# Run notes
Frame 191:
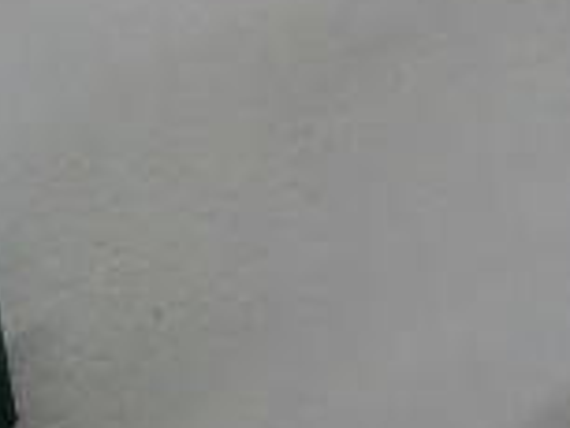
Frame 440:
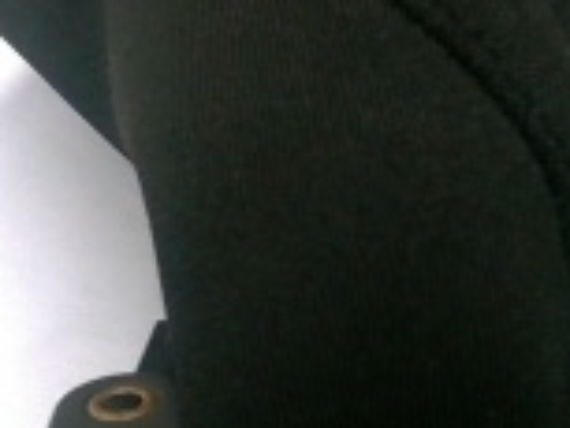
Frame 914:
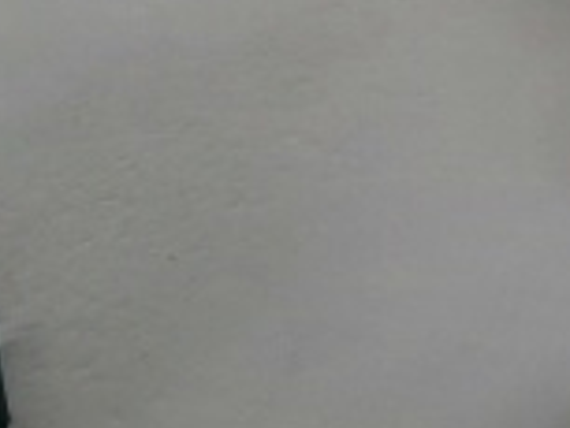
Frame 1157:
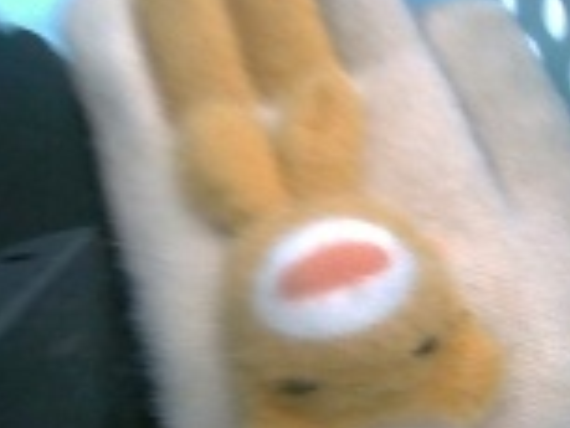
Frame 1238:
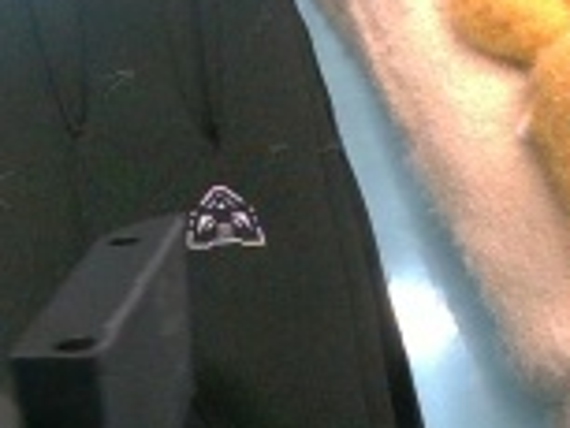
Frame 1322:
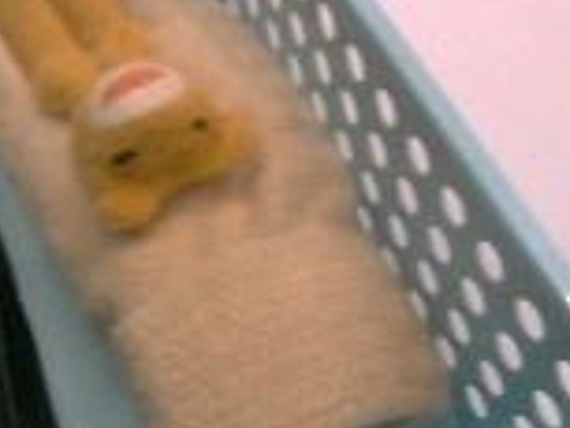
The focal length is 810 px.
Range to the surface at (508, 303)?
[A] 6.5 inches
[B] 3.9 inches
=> A
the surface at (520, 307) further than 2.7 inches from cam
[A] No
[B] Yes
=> B
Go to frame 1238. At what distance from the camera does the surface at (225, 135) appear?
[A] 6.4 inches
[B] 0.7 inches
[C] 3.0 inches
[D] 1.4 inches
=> A
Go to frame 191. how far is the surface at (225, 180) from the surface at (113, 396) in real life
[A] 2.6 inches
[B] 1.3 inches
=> B
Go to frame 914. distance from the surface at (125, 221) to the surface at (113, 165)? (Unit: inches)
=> 0.4 inches.
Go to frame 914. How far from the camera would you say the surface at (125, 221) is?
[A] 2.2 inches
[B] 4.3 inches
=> B
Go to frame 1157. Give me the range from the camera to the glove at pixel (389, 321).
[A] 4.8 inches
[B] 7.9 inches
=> A
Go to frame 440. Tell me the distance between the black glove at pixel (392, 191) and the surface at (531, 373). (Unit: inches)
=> 0.8 inches.
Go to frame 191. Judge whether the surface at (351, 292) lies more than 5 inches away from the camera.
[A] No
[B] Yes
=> A
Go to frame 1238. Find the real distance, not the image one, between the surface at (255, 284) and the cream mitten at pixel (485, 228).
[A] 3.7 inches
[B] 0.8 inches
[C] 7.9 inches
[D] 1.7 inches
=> D
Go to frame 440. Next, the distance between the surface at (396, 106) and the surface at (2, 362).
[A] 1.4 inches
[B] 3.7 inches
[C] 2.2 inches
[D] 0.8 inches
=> B
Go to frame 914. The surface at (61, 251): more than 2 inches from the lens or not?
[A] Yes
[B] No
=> A
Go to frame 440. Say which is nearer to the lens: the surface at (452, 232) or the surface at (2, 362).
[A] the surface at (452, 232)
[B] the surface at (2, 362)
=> A
